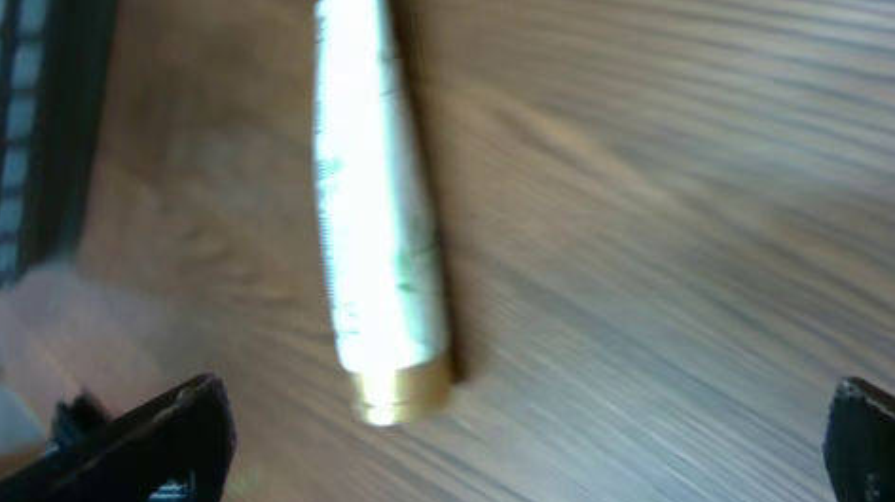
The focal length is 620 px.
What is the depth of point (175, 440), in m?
0.080
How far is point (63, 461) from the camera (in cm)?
6.6
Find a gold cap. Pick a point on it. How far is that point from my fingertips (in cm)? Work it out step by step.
Where the fingertips would meet: pixel (523, 410), depth ≈ 9.5 cm
Gold cap: pixel (402, 394), depth ≈ 28.0 cm
Forward = object depth - fingertip depth = 28.0 - 9.5 = 18.5 cm
Right of the fingertips ≈ -5.5 cm
Down from the fingertips ≈ 6.1 cm
Distance = √(forward² + right² + down²) = √(18.5² + (-5.5)² + 6.1²) = 20.2 cm
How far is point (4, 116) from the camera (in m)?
0.396
